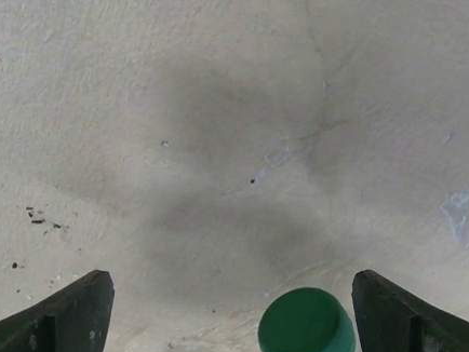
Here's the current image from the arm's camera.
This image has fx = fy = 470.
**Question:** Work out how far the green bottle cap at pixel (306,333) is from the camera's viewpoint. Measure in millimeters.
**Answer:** 155mm

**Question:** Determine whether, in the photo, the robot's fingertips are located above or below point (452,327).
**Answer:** Above

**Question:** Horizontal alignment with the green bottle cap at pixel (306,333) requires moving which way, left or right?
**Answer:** Right

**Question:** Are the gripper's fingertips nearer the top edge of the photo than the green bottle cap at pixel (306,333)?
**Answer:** Yes

